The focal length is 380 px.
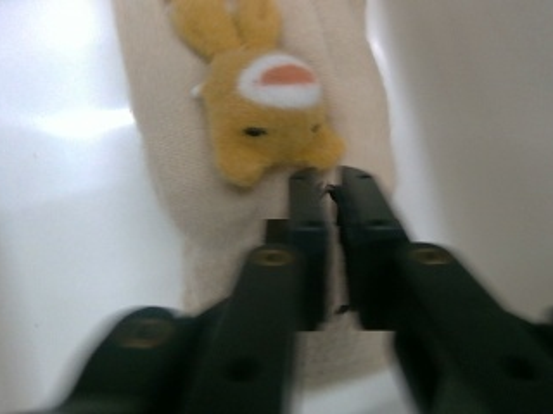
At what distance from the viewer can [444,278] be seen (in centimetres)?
6.8

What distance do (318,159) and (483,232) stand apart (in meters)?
0.094

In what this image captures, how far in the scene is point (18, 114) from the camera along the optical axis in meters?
0.154

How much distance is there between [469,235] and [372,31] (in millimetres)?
106

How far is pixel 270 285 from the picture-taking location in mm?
70

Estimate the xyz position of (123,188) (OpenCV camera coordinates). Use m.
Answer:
(-0.061, -0.007, 0.154)

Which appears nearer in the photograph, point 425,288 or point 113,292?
point 425,288

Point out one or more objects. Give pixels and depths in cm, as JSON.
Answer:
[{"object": "sock", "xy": [196, 173], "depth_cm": 13.0}]

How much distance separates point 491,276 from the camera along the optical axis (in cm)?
16.6

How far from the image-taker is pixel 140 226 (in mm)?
153

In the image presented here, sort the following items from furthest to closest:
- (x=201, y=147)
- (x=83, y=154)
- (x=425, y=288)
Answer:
(x=83, y=154), (x=201, y=147), (x=425, y=288)

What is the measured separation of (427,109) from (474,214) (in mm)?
53

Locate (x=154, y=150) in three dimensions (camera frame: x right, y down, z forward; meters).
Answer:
(-0.042, -0.019, 0.133)

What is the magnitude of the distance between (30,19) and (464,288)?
0.607ft

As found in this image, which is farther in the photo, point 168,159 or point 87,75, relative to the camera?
point 87,75

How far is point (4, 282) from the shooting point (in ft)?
0.485

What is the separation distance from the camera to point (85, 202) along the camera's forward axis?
15.3 centimetres

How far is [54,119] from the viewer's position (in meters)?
0.155
